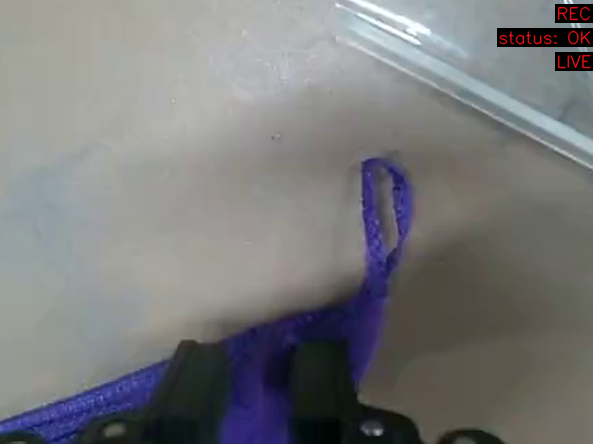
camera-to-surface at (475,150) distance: 16.8 cm
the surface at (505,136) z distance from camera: 16.6 cm
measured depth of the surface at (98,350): 19.9 cm
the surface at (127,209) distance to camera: 18.7 cm
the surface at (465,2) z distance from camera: 16.0 cm
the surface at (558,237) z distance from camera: 17.1 cm
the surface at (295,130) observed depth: 17.4 cm
